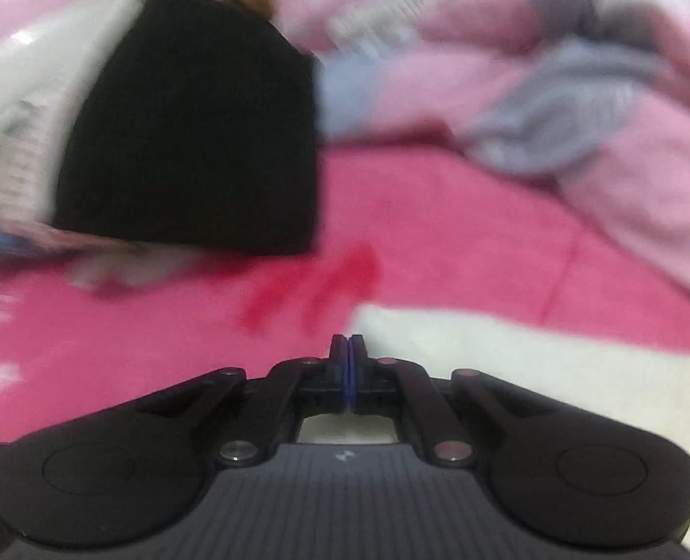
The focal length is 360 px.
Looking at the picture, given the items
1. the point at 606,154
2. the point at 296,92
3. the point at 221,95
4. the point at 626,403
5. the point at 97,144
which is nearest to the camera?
the point at 626,403

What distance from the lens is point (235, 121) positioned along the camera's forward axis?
0.933ft

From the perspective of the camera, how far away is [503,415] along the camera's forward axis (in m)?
0.07

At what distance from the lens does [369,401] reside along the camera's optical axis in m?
0.09

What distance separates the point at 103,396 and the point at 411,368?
200 mm

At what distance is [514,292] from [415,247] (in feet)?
0.25

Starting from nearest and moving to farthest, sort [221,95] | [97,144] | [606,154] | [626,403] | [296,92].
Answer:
[626,403]
[606,154]
[97,144]
[221,95]
[296,92]

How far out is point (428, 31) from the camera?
311mm

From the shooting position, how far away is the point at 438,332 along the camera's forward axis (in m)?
0.16

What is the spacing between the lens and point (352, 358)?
0.11m

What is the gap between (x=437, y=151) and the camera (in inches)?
12.69

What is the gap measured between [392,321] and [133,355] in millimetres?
172

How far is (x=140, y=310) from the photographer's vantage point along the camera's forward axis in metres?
0.25

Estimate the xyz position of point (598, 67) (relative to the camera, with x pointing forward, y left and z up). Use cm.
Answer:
(19.1, -19.4, 15.9)

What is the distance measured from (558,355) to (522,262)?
7.9cm

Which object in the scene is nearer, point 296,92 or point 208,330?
point 208,330

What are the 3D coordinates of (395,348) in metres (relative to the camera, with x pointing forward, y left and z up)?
(0.158, -0.022, -0.030)

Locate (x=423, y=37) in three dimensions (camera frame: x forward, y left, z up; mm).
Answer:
(320, -84, 259)

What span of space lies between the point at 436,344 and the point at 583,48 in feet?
0.89

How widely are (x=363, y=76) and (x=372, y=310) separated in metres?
0.30

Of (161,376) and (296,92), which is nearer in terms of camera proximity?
(161,376)

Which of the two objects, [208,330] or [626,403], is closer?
[626,403]

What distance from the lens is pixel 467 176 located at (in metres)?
0.28
